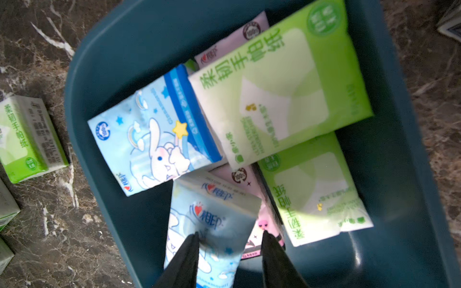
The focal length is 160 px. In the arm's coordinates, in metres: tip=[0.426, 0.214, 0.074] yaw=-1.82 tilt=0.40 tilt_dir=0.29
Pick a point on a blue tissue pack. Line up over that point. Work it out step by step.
Blue tissue pack: pixel (212, 219)
Where the gripper would land: (229, 239)
Error right in the image ≈ -0.009 m
Error up in the image ≈ 0.013 m
Image right, in the arm's axes = (cos(yaw), sin(yaw)) = (cos(-1.82), sin(-1.82)) = (-0.247, -0.969)
Image up, in the arm's axes = (-sin(yaw), cos(yaw)) = (0.969, -0.247)
Move = error right × image right + error up × image up = -0.009 × (-0.247, -0.969) + 0.013 × (0.969, -0.247) = (0.015, 0.006) m
Target = tip + move = (0.426, 0.214) + (0.015, 0.006) = (0.441, 0.220) m
Distance to move = √(0.015² + 0.006²) = 0.016 m
Lined up already (within 0.02 m)? 0.016 < 0.02, so yes
